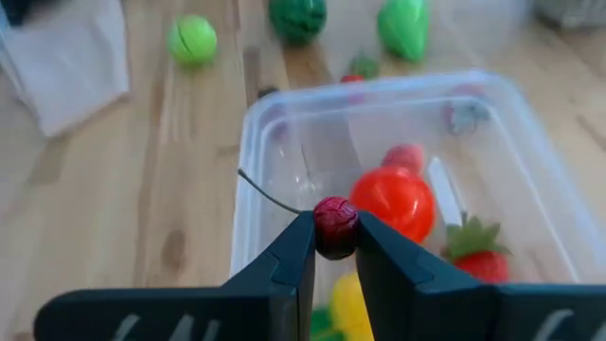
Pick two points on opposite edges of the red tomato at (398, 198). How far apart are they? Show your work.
True span ≈ 5.1 cm
Edges: (361, 176), (434, 219)
Span in the image = √((434 − 361)² + (219 − 176)²) = 85 px
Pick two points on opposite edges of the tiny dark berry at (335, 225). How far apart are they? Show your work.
True span ≈ 2.1 cm
Edges: (335, 197), (335, 260)
Span in the image = 260 − 197 = 63 px
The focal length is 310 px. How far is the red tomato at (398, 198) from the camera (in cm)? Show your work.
Distance from the camera = focal length × true span / span in the image = 310 × 5.1 / 85 = 18.6 cm
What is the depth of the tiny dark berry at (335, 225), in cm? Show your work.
Distance from the camera = focal length × true span / span in the image = 310 × 2.1 / 63 = 10.3 cm
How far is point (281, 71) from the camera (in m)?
0.320
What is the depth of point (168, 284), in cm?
21.6
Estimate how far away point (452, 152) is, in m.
0.244
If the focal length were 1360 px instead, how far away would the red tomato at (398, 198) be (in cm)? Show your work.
Distance from the camera = focal length × true span / span in the image = 1360 × 5.1 / 85 = 81.6 cm
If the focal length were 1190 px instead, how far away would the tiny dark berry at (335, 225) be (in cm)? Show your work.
Distance from the camera = focal length × true span / span in the image = 1190 × 2.1 / 63 = 39.7 cm
